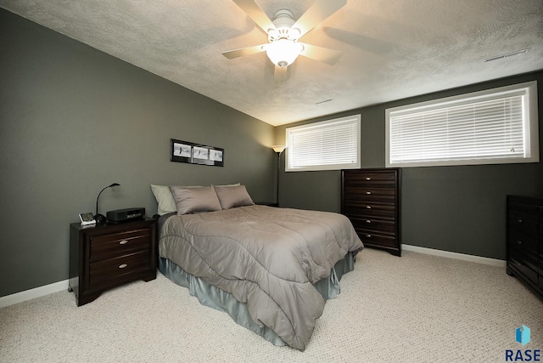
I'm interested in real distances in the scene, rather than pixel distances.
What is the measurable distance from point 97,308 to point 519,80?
5.48 m

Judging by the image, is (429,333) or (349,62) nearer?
(429,333)

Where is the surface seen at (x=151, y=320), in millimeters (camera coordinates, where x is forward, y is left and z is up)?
(1624, 965, -1111)

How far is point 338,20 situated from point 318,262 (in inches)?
83.8

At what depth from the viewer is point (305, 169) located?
4617 millimetres

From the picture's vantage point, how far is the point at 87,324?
5.15ft

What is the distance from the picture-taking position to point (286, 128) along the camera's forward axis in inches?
195

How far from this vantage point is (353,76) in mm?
2758

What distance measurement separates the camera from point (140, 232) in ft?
7.21

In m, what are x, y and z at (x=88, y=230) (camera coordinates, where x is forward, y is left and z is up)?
(1.84, 1.66, -0.45)

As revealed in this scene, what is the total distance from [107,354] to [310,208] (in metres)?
3.76

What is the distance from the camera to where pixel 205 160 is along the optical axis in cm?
349

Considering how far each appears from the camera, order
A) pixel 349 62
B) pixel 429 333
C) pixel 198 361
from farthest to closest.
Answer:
pixel 349 62
pixel 429 333
pixel 198 361

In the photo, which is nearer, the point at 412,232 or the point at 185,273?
the point at 185,273

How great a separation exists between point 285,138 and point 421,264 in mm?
3548

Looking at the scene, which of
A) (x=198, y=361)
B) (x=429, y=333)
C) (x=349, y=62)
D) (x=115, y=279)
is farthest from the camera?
(x=349, y=62)

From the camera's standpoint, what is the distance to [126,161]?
254 cm

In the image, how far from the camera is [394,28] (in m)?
1.89

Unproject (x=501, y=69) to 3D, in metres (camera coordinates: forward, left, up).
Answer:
(2.54, -2.90, 1.41)

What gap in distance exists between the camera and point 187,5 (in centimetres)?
168

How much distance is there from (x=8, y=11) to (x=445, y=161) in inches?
211

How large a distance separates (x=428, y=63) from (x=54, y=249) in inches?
181
